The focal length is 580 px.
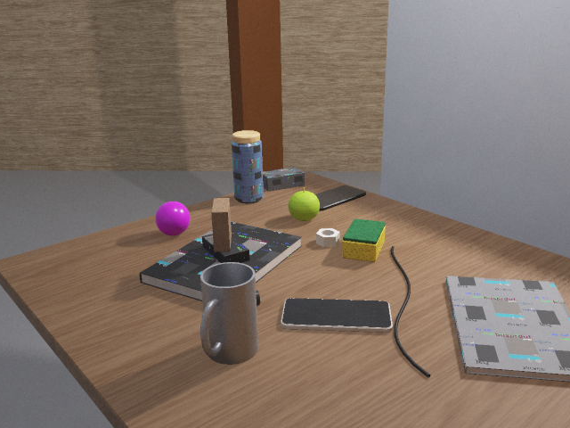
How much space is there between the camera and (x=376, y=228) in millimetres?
1038

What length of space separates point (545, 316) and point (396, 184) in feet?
2.892

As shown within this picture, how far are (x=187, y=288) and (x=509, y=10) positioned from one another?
3.086ft

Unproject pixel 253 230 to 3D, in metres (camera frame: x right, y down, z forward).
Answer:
(-0.060, 0.031, 1.095)

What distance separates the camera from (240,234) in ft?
3.546

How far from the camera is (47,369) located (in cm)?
227.9

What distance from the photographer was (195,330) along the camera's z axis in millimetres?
819

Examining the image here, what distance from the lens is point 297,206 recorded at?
1.151 m

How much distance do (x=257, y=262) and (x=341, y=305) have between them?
17.9 centimetres

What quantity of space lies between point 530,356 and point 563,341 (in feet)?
0.203

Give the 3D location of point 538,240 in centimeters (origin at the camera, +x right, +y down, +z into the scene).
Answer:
(59.8, 6.2, 137.0)

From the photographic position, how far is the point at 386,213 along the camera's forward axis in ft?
3.973

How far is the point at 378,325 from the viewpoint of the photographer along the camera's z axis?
808 mm

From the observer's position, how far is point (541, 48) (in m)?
1.248

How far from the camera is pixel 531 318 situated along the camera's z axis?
0.811 meters

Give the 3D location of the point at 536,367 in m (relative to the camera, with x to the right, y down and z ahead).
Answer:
(0.308, 0.188, 0.710)
